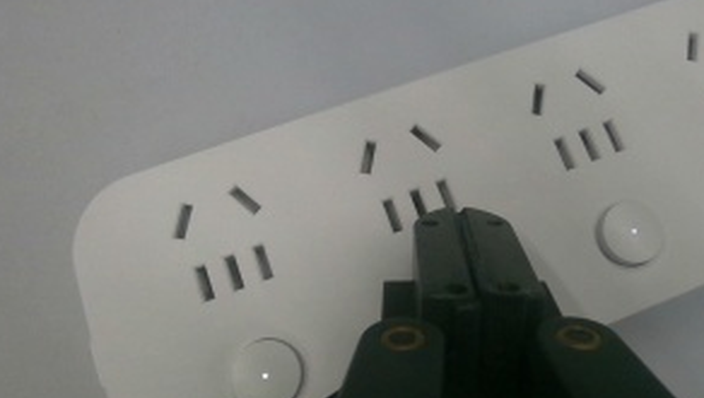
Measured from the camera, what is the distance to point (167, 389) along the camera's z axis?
4.25 inches

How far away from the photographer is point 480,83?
0.399ft

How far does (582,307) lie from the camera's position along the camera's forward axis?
10.8cm

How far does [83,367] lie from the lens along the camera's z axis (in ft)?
0.461

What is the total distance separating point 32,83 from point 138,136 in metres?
0.035

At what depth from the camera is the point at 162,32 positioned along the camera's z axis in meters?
0.163

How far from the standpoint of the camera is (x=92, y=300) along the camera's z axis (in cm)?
11.3

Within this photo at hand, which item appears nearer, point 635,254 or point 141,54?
point 635,254

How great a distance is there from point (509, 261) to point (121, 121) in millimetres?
123

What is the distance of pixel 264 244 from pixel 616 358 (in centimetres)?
7.4

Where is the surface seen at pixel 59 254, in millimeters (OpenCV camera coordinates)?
(-78, 15, 148)

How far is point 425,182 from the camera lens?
116 mm

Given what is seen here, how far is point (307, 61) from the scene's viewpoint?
159mm

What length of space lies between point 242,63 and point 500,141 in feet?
0.270

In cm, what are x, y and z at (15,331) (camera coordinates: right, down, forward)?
(-8.7, 3.5, 14.3)

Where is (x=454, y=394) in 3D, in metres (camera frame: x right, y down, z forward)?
(0.015, 0.028, 0.073)

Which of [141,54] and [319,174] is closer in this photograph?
[319,174]

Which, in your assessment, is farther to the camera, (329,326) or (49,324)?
(49,324)

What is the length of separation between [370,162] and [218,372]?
54 mm

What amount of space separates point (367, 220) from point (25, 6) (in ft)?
0.421

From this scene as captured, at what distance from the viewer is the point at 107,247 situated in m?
0.116
